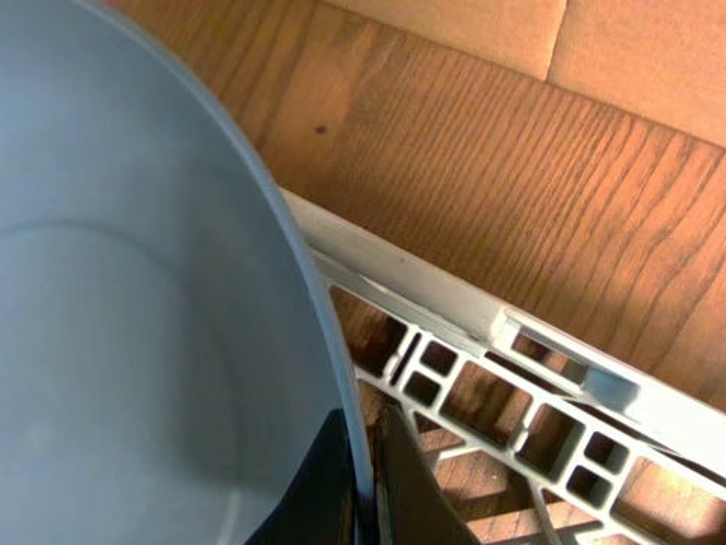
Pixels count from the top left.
Question: How much distance lies between the dark-blue bowl at pixel (74, 305) and the point at (481, 512), point to point, in cm? Answer in JSON.
Answer: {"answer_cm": 16.4}

Question: How far back from the lens is the dark-blue bowl at pixel (74, 305), in cm? Answer in JSON.
Answer: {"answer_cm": 13.4}

Question: Depth ordering question: the point at (545, 356) in front of the point at (80, 494) relative to the camera? Answer in JSON.
Answer: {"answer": false}

Question: Please identify which of the point at (315, 147) and the point at (672, 521) is nearest the camera. Answer in JSON.
Answer: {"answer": "point at (672, 521)"}

Question: How far off is the point at (93, 256) from whoever took this picture, in cm? Answer in JSON.
Answer: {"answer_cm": 13.4}

Question: So how far away from us is the point at (481, 512) in this picture, in cm? Answer in JSON.
Answer: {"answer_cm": 19.4}

Question: Need depth of the point at (508, 59) from the camera. In cm, please. Answer in JSON.
Answer: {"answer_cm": 21.9}

